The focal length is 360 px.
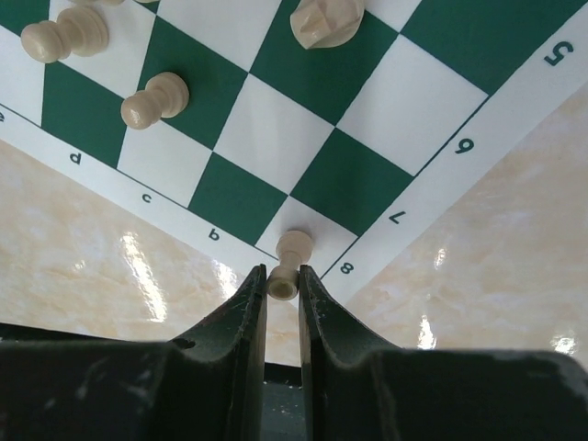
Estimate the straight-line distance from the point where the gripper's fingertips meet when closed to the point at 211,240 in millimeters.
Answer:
52

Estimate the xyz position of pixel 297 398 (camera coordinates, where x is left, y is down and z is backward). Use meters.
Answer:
(-0.002, 0.124, -0.255)

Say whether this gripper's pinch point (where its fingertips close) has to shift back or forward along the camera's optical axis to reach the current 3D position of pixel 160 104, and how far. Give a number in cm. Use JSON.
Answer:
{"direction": "back", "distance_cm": 2.3}

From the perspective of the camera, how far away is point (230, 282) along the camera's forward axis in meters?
0.201

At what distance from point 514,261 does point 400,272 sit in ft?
0.160

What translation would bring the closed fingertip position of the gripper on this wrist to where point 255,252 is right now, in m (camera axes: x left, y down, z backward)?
(0.015, -0.006, -0.032)

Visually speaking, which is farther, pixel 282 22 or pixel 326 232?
pixel 326 232

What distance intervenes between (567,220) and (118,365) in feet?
0.534

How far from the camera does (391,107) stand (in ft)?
0.415

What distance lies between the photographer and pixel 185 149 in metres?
0.154

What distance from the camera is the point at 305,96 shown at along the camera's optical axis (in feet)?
0.429

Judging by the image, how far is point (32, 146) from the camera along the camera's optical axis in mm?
171

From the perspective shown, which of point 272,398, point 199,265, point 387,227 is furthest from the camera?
point 272,398

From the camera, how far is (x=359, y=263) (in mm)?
171

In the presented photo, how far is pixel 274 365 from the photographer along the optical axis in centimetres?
24.4

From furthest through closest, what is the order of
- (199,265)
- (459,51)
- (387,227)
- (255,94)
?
(199,265) → (387,227) → (255,94) → (459,51)

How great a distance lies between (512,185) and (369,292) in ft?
0.269

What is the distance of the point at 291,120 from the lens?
137 mm

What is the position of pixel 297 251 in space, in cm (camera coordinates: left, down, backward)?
(-0.1, 1.2, -16.0)

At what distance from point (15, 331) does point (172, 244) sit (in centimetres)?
20.6

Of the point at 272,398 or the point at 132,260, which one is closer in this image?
the point at 132,260

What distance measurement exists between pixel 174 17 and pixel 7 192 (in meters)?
0.146

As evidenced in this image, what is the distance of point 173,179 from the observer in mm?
165

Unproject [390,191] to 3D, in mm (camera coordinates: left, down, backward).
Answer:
(-39, -13, -146)

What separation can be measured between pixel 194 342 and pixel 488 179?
4.74 inches

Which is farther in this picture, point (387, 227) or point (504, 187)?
point (387, 227)

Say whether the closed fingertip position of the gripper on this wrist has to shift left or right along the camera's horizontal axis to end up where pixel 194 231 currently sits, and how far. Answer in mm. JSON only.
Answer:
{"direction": "left", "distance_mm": 47}
